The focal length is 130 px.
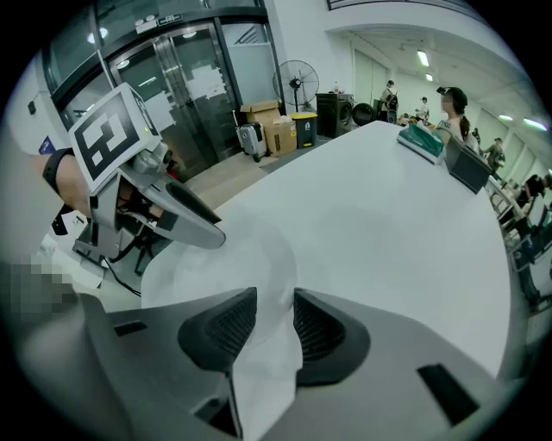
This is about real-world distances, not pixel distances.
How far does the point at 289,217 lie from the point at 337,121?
2.650 metres

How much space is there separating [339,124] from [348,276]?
276.4 centimetres

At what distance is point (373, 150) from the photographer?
0.280m

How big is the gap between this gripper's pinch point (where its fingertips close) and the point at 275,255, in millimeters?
47

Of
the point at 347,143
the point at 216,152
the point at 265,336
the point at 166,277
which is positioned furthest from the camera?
the point at 216,152

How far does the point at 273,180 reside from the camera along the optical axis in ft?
0.805

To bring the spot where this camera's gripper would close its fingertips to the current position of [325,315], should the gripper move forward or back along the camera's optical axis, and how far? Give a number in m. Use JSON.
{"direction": "back", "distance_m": 0.041}

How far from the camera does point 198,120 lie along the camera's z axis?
143.4 centimetres

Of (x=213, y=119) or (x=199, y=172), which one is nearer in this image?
(x=213, y=119)

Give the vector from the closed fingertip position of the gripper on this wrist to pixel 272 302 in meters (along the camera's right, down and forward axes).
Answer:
(0.001, 0.025, 0.012)

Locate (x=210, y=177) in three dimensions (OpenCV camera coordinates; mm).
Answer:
(-1003, -709, 1762)

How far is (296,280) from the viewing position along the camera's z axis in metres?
0.129

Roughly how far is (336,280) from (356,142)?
0.404m

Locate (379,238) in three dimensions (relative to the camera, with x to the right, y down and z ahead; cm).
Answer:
(13.1, 1.7, 14.1)

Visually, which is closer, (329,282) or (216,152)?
(329,282)

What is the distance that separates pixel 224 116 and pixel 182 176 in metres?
1.174

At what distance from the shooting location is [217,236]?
153mm

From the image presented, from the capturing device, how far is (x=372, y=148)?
0.942 feet

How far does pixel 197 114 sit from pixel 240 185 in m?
1.348

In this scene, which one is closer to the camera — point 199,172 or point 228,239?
point 228,239

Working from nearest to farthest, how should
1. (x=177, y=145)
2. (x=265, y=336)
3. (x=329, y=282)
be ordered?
(x=265, y=336) < (x=329, y=282) < (x=177, y=145)

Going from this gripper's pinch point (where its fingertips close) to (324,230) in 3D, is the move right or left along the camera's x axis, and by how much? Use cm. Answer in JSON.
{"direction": "right", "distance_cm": 6.8}

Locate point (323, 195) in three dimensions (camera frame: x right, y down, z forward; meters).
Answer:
(0.073, -0.048, 0.201)

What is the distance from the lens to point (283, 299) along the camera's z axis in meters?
0.120

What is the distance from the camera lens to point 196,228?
0.427 ft

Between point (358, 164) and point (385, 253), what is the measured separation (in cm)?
21.1

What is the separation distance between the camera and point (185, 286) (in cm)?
13.9
